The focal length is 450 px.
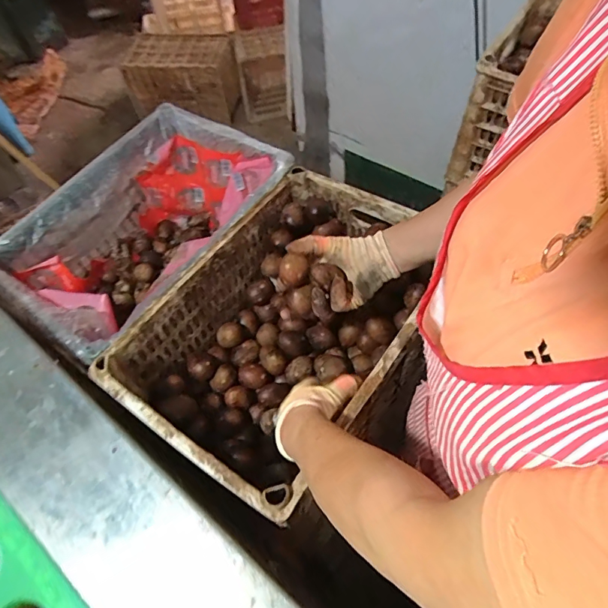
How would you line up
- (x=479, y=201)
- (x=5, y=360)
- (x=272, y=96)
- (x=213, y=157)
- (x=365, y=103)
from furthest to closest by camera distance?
(x=272, y=96) → (x=365, y=103) → (x=213, y=157) → (x=5, y=360) → (x=479, y=201)

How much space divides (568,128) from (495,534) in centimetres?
20.6

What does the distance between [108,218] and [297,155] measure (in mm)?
1235

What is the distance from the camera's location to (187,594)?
1.279 feet

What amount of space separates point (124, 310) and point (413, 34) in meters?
0.897

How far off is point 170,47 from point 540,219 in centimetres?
213.3

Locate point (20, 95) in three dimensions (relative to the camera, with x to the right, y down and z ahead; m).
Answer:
(-1.417, -1.041, 2.236)

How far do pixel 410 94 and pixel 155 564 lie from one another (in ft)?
3.710

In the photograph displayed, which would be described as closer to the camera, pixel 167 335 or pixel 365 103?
pixel 167 335

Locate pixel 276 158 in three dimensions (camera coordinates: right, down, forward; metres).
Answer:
(-0.044, -0.233, 0.719)

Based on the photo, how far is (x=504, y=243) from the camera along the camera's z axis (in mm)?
254

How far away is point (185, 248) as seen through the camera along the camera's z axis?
0.756 meters

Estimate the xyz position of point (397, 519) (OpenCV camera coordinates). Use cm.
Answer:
(5.4, 12.5, 25.9)

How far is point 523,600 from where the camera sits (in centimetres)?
17.3

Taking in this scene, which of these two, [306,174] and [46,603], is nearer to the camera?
[46,603]

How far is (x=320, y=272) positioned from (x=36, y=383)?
13.64 inches

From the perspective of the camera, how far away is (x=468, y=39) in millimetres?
1015

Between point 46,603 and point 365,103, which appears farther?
point 365,103

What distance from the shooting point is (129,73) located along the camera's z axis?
184.3 cm

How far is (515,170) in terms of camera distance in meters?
0.263

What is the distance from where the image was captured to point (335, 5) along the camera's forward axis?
110.2 centimetres

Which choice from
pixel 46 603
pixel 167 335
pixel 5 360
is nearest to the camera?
pixel 46 603

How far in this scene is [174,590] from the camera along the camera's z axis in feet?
1.291
